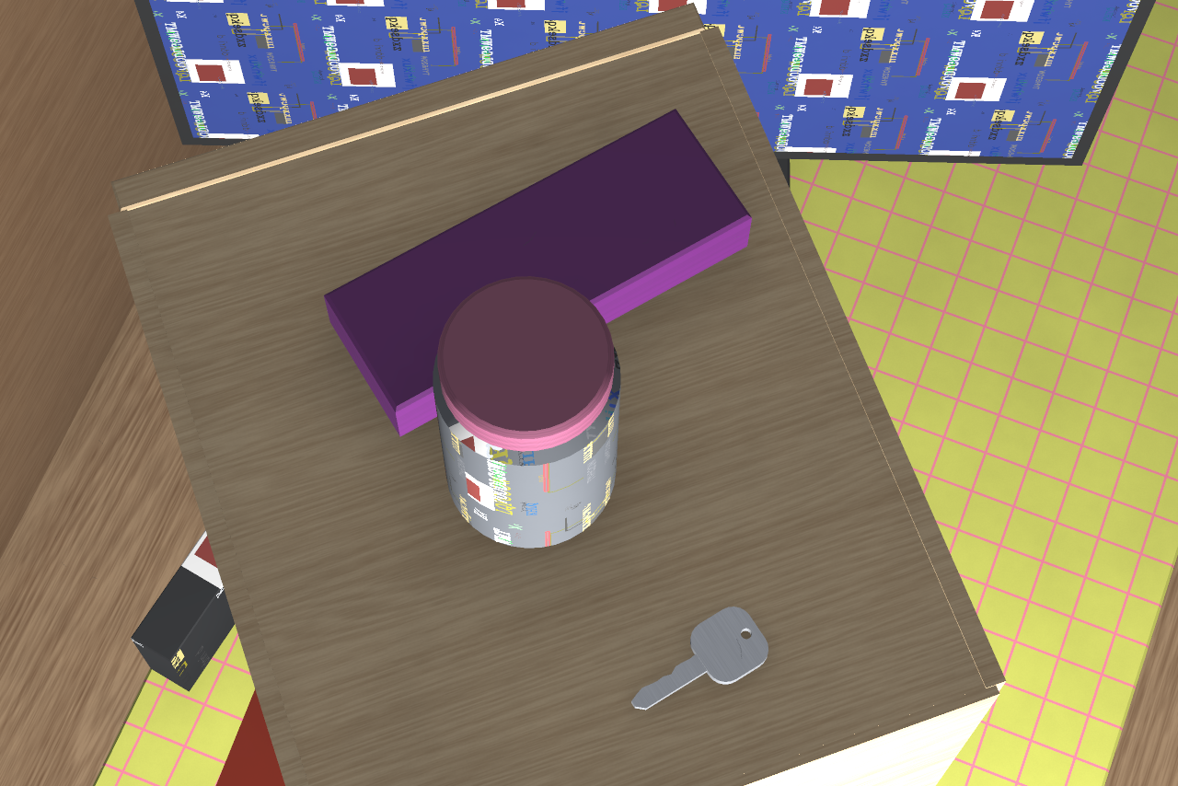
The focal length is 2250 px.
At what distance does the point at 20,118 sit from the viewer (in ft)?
5.955

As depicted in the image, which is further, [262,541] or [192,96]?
[192,96]

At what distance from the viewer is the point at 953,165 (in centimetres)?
156.3

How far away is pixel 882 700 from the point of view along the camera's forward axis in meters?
0.805

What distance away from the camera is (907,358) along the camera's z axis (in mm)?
1508

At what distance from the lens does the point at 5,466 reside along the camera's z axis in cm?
205.4

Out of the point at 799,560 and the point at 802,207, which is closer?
the point at 799,560

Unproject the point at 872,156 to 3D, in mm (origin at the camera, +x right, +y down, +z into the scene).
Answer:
(186, -155, 1476)

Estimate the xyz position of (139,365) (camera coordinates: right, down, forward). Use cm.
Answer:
(-43.9, -2.6, 219.9)

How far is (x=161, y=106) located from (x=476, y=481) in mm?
1413

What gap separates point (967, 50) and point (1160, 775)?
3.098ft

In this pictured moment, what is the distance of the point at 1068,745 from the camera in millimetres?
1410

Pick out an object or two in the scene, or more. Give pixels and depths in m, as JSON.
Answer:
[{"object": "block", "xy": [554, 229], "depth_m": 0.844}, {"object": "jar", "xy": [528, 410], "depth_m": 0.725}]

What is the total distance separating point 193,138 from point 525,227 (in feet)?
2.235

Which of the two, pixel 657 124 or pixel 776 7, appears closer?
pixel 657 124

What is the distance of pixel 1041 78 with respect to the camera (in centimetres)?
137.9

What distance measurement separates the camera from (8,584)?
2.115 m

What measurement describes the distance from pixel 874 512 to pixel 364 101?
68.0cm
